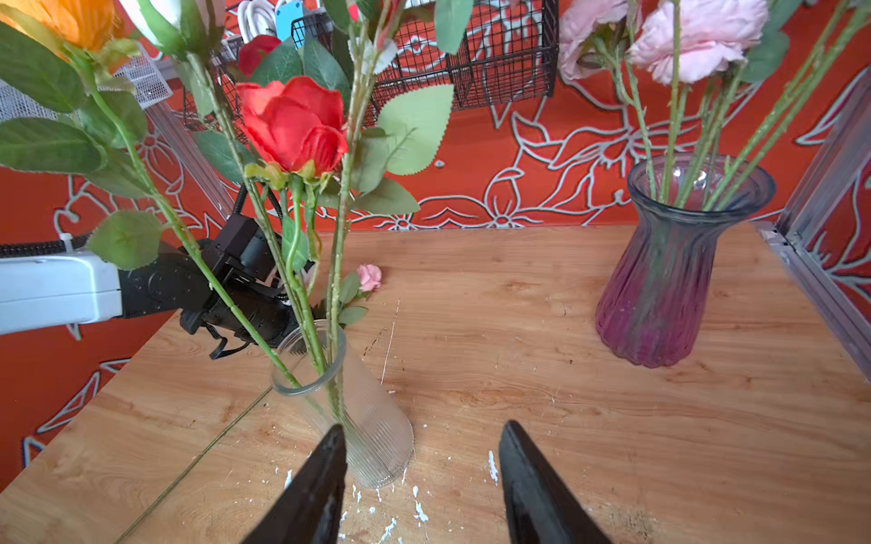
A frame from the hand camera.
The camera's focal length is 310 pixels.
Which image half, left or right, should the arm drop a lid in so it is on the other side from the pink flower located at (721, 25)?
left
With the camera looking straight north, which compass direction, east or west, leads from the orange flower located at (86, 21) toward the red rose located at (295, 114)?
east
On the horizontal interval spanning the centers of the pink flower located at (721, 25) and the orange flower located at (86, 21), which end, left or right, is the pink flower located at (721, 25) at?
right
If a function returns true when its first argument is nearer the camera, does `check(the orange flower located at (86, 21), the purple vase located at (651, 303))` return true?
yes
If this image were projected onto a thin screen and watched from behind the screen, would the red rose located at (295, 114) appear to the left or right of the purple vase located at (651, 303)?
right
